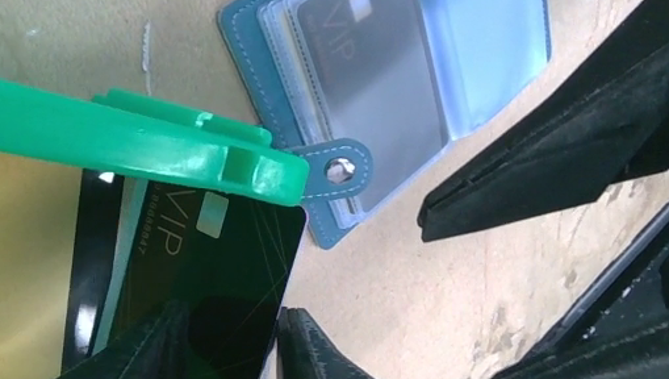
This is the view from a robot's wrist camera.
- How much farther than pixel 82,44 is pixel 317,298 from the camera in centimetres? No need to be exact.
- Roughly 9 centimeters.
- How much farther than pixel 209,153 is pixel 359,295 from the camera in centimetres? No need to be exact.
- Roughly 16 centimeters.
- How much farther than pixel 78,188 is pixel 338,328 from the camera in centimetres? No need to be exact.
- Roughly 10 centimeters.
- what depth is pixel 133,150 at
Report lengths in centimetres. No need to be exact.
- Roughly 9 centimeters.
